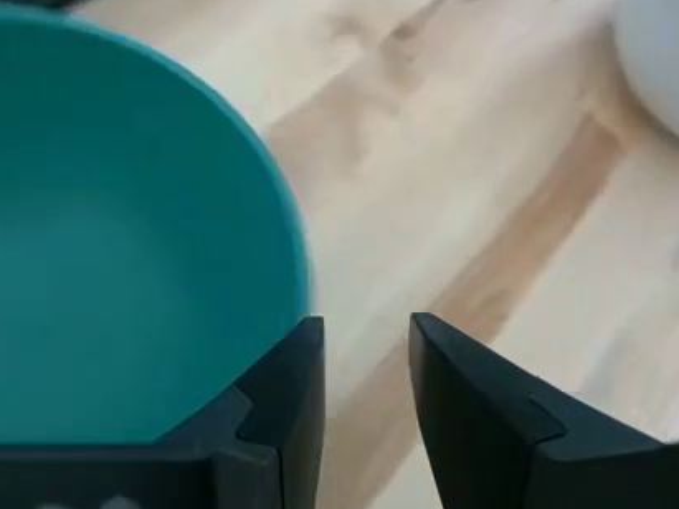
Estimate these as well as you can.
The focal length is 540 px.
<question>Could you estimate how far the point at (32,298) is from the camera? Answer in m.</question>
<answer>Looks like 0.167 m.</answer>
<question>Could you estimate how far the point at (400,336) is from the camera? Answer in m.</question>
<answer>Looks like 0.218 m.</answer>
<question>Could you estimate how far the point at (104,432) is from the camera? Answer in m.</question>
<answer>Looks like 0.165 m.</answer>
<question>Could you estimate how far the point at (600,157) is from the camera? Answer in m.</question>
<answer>Looks like 0.285 m.</answer>
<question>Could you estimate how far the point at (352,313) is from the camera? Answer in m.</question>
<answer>Looks like 0.215 m.</answer>
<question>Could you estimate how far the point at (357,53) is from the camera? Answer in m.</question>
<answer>Looks like 0.259 m.</answer>
